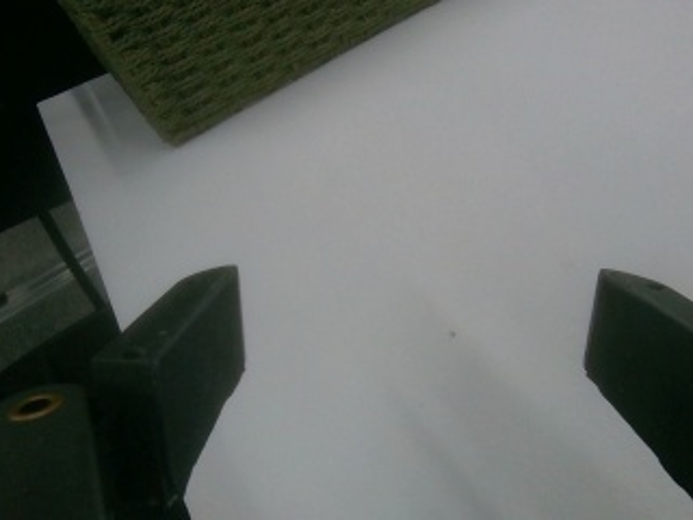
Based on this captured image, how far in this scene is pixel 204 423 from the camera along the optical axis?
8.0cm

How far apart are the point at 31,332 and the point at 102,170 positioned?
99.4 cm

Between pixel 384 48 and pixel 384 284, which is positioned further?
pixel 384 48

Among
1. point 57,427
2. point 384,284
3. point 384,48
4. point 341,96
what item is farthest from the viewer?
point 384,48

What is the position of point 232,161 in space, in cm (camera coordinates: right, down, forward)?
(-7.8, -6.9, 33.2)

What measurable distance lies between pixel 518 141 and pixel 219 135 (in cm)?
21.4

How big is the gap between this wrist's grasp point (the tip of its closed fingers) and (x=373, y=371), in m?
0.104

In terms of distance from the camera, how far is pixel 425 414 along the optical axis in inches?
7.41

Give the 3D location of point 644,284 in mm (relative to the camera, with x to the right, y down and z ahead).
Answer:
(57, 5, 87)

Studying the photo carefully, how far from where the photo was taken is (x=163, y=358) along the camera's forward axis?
0.222ft

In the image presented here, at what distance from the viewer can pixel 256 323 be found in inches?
9.38

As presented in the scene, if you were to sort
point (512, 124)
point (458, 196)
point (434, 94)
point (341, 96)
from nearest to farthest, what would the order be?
point (458, 196) < point (512, 124) < point (434, 94) < point (341, 96)

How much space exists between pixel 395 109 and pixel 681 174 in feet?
0.583

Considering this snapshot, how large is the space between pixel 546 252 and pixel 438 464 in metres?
0.112

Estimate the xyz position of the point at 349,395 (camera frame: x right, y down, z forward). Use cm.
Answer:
(0.2, 5.8, 20.2)

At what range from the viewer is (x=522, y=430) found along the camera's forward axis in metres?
0.175

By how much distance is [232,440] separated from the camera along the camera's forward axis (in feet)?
0.665

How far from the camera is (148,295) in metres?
0.270

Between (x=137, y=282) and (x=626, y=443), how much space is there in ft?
0.838

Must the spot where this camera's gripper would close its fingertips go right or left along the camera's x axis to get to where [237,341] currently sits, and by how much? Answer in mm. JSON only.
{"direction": "left", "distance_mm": 37}

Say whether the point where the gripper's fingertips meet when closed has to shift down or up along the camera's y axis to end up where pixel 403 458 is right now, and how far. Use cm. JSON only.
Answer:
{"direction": "down", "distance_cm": 7.0}

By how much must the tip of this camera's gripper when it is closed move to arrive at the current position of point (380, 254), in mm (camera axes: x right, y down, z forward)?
(3, -9, 135)

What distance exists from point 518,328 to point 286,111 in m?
0.240

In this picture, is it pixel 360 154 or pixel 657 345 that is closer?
pixel 657 345

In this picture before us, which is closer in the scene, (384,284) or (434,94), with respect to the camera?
(384,284)

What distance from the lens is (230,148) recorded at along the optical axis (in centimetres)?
34.2

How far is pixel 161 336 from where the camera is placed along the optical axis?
0.072m
